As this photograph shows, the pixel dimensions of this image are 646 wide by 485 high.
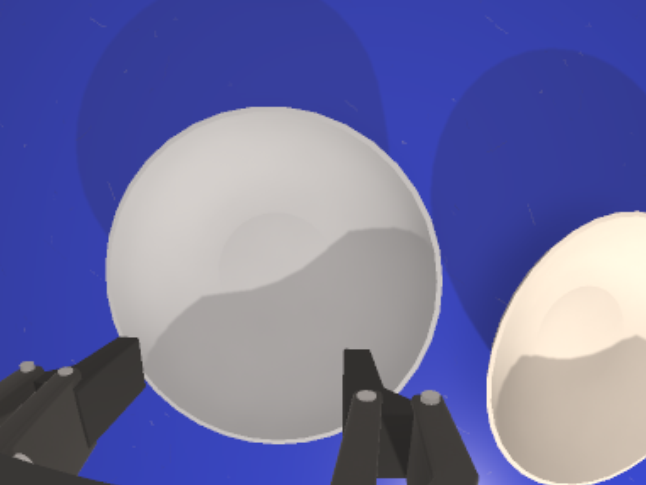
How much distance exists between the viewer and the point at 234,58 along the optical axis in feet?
0.848

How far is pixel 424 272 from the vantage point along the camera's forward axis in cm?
22.7

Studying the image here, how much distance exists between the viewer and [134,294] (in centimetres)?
24.2

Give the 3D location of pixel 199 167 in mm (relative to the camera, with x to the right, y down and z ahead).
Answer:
(-74, -46, 242)

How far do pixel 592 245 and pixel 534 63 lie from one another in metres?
0.131

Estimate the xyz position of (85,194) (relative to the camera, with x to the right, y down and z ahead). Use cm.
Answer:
(-17.5, -3.8, 27.3)

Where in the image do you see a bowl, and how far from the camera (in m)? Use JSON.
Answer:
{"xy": [272, 270], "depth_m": 0.267}

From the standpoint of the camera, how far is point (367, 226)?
253mm

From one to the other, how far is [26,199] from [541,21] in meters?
0.412

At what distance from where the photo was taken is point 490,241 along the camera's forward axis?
0.261 m

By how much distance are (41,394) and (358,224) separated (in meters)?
0.202

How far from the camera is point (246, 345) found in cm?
27.1

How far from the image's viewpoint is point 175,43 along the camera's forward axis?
259 mm

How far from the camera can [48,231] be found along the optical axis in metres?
0.278
